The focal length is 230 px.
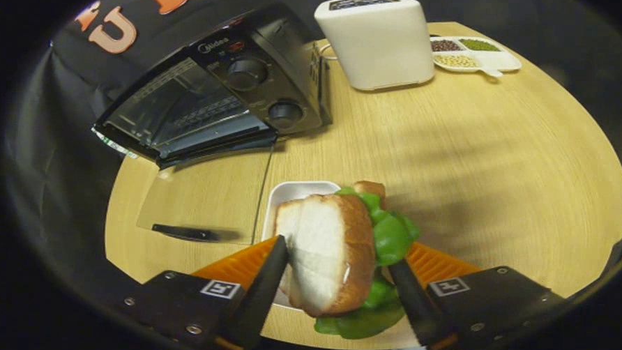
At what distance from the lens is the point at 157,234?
14.01 inches

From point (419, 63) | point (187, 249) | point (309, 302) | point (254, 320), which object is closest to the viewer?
point (254, 320)

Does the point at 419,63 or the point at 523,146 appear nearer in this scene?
the point at 523,146

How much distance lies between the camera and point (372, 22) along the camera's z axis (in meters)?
0.17

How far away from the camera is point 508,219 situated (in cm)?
13.8

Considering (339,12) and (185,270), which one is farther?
(185,270)

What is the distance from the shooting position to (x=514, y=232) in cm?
13.1

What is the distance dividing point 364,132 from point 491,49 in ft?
0.90

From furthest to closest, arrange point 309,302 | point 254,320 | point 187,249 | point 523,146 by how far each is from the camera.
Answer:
1. point 187,249
2. point 523,146
3. point 309,302
4. point 254,320

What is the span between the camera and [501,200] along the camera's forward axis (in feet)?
0.49

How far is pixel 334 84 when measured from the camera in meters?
0.31

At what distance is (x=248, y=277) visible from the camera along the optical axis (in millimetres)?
97

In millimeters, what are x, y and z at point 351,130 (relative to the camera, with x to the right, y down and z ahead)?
(46, -59, 258)

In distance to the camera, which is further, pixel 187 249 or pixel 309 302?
pixel 187 249

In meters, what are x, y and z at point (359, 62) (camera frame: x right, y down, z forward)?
(0.054, -0.152, 0.234)

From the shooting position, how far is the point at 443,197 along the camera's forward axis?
7.00 inches

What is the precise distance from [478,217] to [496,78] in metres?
0.22

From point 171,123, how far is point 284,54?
1.103 ft

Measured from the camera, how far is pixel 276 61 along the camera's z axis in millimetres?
165

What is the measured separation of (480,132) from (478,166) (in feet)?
0.15

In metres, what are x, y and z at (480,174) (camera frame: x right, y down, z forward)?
(0.154, 0.002, 0.169)

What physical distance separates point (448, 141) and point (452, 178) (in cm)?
4.6
